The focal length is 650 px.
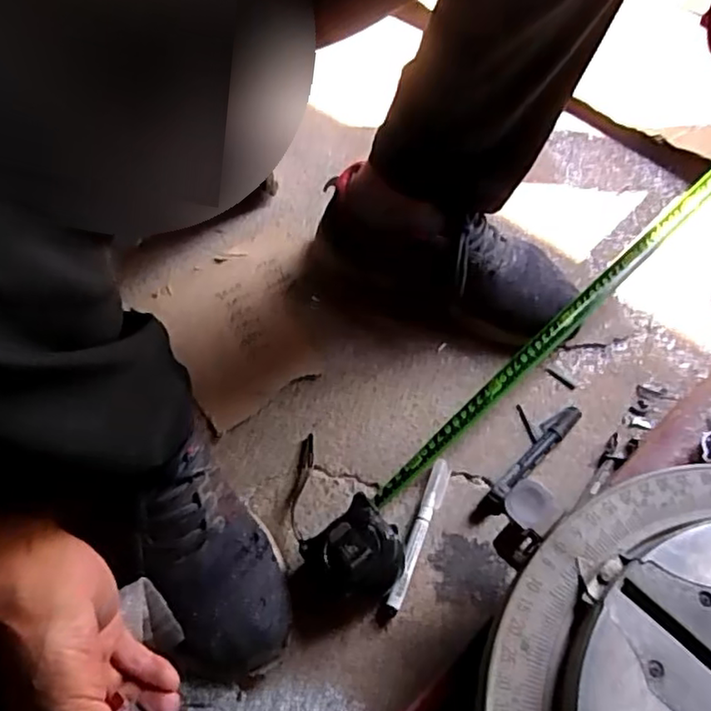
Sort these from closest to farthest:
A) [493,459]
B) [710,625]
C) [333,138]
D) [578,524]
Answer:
[710,625]
[578,524]
[493,459]
[333,138]

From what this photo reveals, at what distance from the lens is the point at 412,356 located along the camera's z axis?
0.62 metres

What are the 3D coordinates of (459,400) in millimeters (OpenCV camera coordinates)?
(96, 42, 598)

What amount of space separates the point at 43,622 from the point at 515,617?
274 millimetres

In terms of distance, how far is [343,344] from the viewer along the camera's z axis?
629mm

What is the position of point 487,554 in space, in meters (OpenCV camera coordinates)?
(0.106, 0.160, 0.519)

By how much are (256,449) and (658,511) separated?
32.6 cm

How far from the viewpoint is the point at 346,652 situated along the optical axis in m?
0.48

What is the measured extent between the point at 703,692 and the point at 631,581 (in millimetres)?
67

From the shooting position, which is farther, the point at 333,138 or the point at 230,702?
the point at 333,138

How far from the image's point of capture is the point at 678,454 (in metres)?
0.52

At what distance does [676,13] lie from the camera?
39.55 inches

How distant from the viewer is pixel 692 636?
381 mm

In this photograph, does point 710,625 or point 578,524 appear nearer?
point 710,625

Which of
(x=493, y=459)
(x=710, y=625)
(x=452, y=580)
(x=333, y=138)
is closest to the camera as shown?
(x=710, y=625)

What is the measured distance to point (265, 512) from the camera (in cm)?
54.4

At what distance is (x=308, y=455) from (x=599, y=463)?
251mm

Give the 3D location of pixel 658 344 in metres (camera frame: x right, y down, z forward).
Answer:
(0.290, -0.011, 0.620)

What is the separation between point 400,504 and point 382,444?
0.06 meters

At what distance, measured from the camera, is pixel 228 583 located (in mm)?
467

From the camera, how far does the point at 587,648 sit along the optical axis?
37.8cm

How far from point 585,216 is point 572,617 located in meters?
0.46
